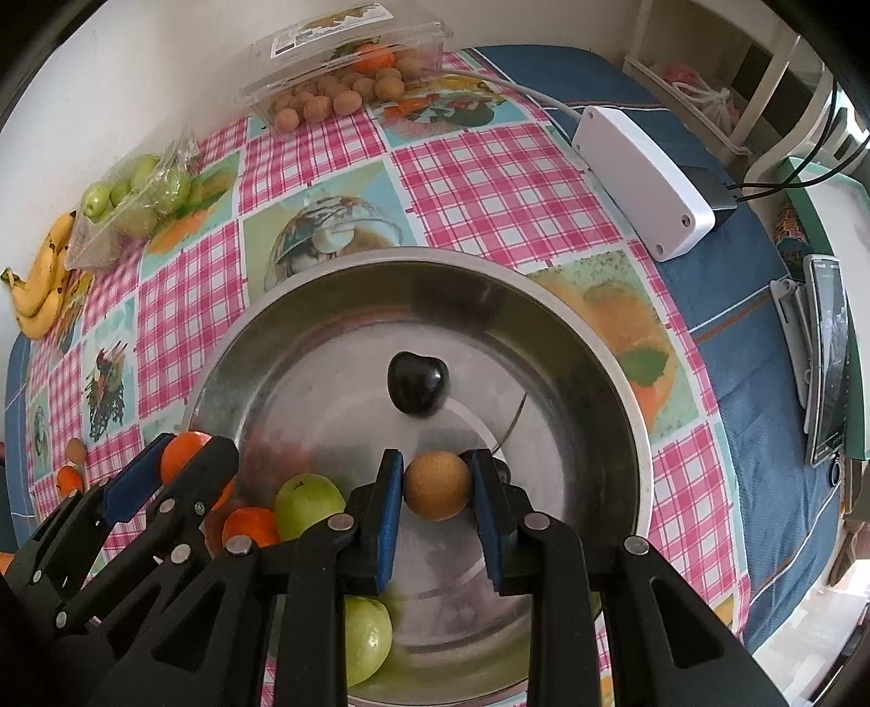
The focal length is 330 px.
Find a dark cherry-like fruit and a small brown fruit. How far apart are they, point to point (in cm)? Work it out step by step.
Dark cherry-like fruit: at (417, 382), depth ≈ 14.8 cm
Small brown fruit: at (436, 485), depth ≈ 10.8 cm
Difference in the image plane ≈ 3.5 cm
Depth difference = 14.8 - 10.8 = 4.0 cm
Straight-line distance = sqrt(difference in the image plane^2 + depth difference^2) = sqrt(3.5^2 + 4.0^2) = 5.3 cm
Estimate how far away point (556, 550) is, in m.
0.064
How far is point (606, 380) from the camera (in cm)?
13.1
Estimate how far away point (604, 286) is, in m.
0.173
